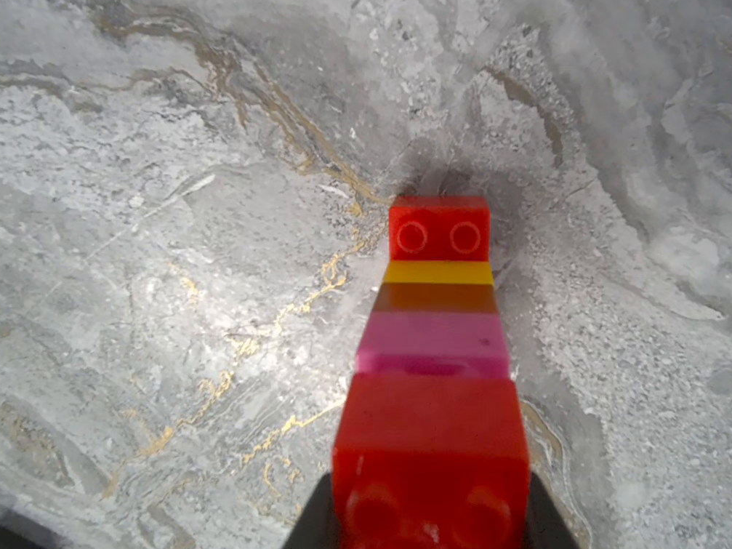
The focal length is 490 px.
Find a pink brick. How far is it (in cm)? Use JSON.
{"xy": [427, 344], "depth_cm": 10.4}
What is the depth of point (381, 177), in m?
0.166
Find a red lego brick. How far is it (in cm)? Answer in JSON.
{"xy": [437, 228], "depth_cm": 14.3}
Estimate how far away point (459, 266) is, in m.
0.141
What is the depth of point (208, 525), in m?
0.201
